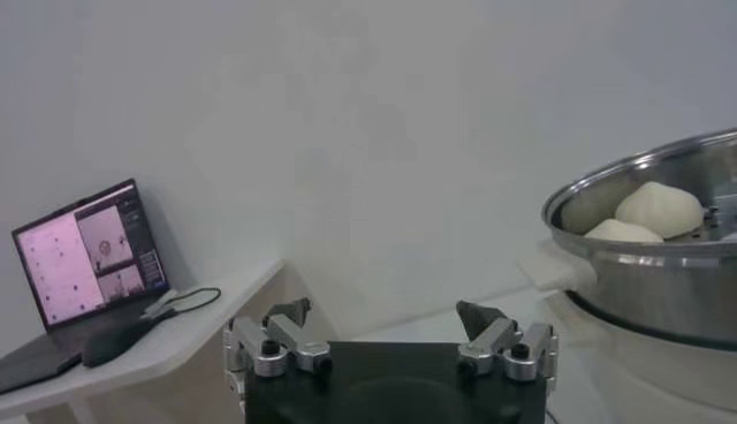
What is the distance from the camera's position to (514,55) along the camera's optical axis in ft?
2.059

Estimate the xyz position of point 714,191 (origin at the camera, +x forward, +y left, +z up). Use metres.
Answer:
(0.407, -0.373, 0.024)

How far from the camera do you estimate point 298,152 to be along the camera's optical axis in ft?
2.373

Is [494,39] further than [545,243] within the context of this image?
Yes

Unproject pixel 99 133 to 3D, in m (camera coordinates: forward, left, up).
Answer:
(0.785, 0.567, 0.168)

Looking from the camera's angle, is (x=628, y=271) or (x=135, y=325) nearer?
(x=628, y=271)

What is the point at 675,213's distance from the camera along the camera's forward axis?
38.5cm

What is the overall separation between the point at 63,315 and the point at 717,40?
1322 mm

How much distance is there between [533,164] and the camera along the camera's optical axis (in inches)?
25.85

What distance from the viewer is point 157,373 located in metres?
0.437

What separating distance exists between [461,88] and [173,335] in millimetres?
589

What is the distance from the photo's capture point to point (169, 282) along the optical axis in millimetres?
828

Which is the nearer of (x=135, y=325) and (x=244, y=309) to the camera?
(x=135, y=325)

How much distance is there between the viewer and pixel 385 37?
2.159 feet

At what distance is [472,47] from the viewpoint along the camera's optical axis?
2.090 ft

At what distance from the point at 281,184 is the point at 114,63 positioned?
41.6 centimetres

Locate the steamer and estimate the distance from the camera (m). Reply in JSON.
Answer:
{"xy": [663, 249], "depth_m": 0.239}

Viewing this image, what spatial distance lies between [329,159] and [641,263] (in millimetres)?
547
